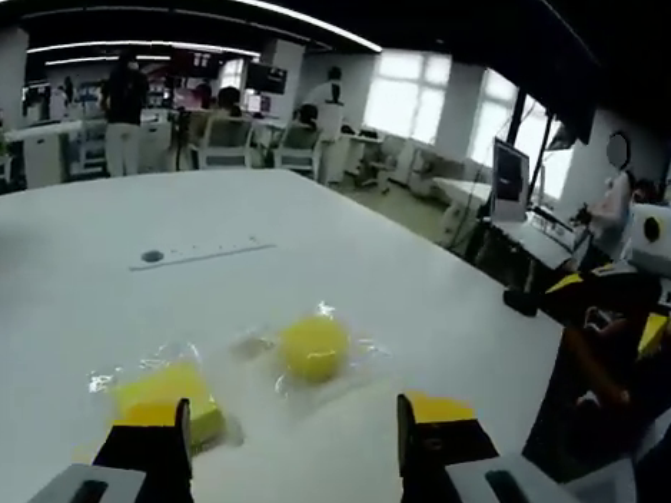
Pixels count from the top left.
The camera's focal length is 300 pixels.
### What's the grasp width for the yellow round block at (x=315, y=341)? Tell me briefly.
It measures about 8.2 centimeters.

